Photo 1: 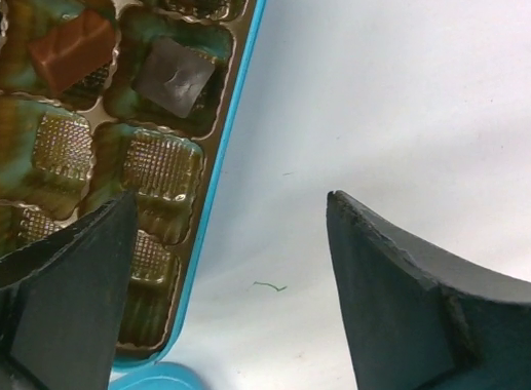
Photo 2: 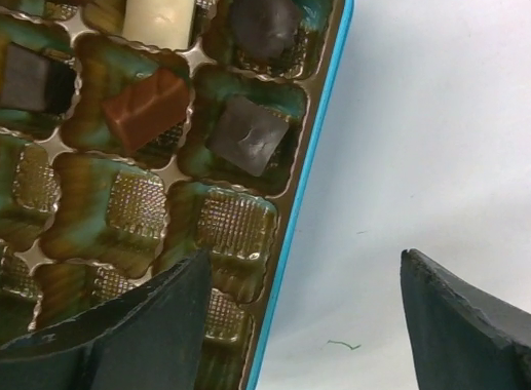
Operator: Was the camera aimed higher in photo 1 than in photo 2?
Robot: no
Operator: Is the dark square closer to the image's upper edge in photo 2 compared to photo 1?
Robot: no
